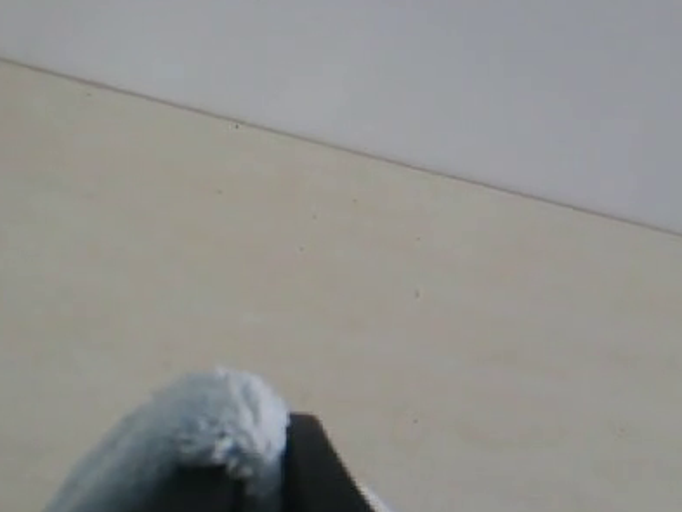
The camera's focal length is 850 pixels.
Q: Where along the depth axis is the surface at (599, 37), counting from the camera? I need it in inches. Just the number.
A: 16.2
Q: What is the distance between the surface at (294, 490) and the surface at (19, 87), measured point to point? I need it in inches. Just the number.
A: 16.7
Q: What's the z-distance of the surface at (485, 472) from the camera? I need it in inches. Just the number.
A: 17.0
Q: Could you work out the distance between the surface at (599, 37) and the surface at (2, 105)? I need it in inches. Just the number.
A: 12.1
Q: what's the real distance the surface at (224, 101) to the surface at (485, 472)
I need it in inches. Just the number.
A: 9.6
